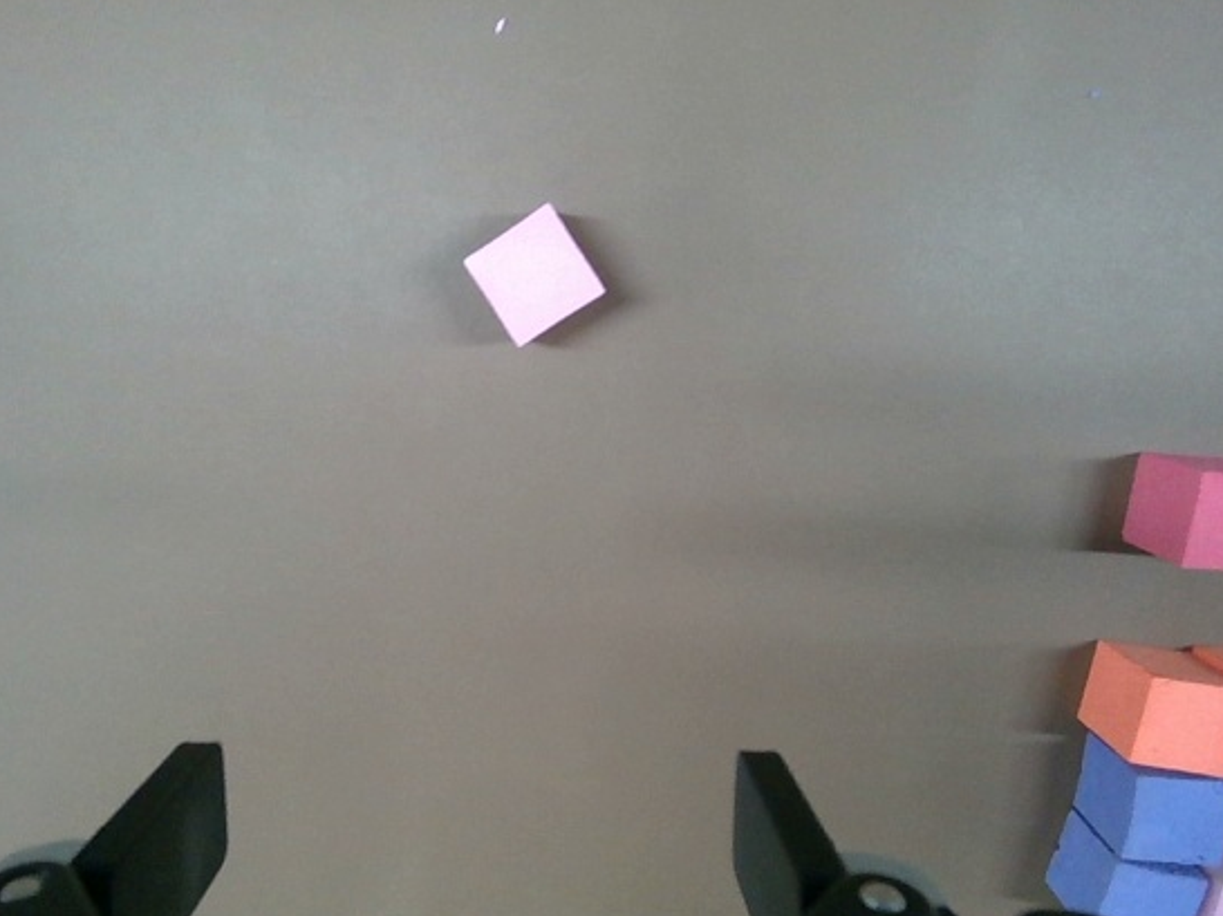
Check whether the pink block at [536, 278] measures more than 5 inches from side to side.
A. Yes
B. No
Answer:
B
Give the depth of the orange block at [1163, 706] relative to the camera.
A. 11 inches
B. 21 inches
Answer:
B
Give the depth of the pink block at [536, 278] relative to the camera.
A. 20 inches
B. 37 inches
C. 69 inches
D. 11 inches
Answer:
A
